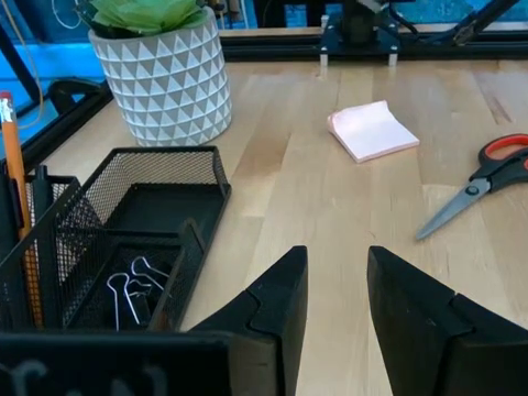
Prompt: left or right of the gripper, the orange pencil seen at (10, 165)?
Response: left

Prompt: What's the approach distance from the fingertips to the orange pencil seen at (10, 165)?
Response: 10.7 cm

